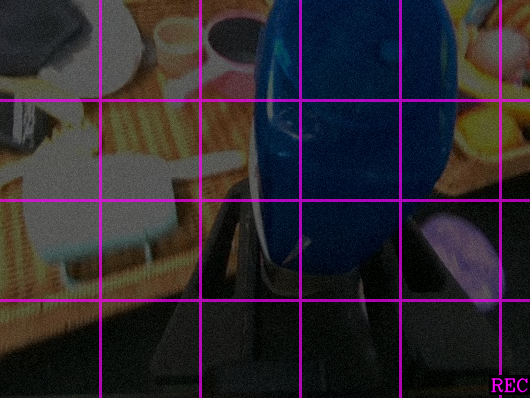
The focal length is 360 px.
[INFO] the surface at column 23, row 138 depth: 0.33 m
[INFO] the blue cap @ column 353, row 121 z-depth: 0.05 m
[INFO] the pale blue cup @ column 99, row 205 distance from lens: 0.26 m
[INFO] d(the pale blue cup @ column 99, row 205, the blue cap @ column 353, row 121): 0.24 m
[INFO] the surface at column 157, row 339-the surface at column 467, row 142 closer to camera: the surface at column 157, row 339
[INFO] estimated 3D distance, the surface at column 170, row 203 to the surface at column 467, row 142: 0.30 m
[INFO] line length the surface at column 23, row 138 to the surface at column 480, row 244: 0.39 m
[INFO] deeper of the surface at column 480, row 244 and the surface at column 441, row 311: the surface at column 480, row 244
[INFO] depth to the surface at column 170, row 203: 0.28 m
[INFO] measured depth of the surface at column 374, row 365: 0.30 m
